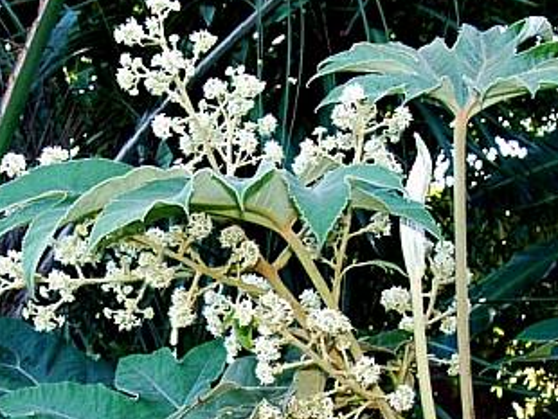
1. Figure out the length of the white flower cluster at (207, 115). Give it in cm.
17.0
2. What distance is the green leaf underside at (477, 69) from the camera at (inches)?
64.1
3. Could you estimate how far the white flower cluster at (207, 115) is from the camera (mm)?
1550
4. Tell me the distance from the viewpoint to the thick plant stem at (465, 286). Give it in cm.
153.8
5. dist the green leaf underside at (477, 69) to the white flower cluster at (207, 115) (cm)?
25.9
